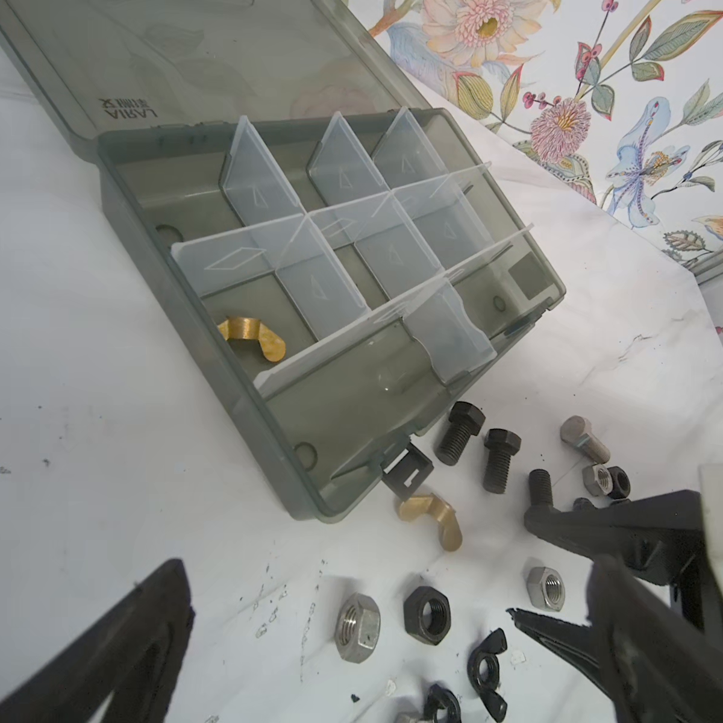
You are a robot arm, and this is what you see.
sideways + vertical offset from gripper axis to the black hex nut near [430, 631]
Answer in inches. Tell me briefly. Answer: It's 0.9 inches to the right and 5.6 inches down.
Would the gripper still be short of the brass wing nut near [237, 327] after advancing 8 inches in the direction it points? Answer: No
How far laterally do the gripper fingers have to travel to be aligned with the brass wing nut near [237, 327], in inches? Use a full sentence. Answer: For the fingers to line up with the brass wing nut near [237, 327], the hand should shift 3.2 inches to the left.
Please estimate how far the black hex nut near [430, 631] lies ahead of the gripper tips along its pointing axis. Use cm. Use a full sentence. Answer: Along the gripper's pointing direction, the black hex nut near [430, 631] lies ahead of the fingertips by 7.4 centimeters.
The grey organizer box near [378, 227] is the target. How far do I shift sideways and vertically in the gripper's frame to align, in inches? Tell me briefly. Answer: You'd move 0.2 inches to the left and 1.3 inches up.
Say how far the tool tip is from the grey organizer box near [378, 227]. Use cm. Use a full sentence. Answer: The grey organizer box near [378, 227] lies roughly 23.4 centimeters from the fingertips.
